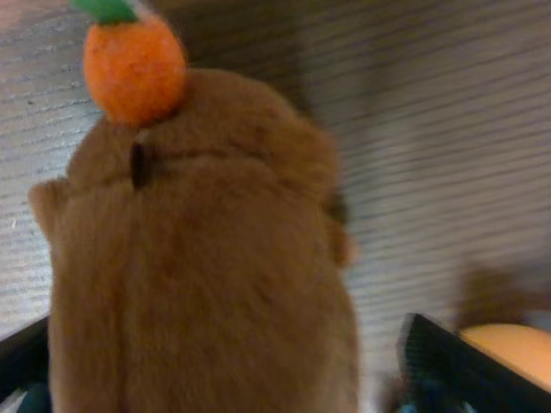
Measured in 3D, the distance from pixel (448, 47) to pixel (210, 320) is 10.7 centimeters.
The camera's distance to pixel (487, 365) comes out to 7.1 centimeters.
Pixel (195, 332) sits 6.0 centimeters from the camera.
The 3D distance between pixel (487, 365) and pixel (400, 234) comes to 7.7 centimeters.
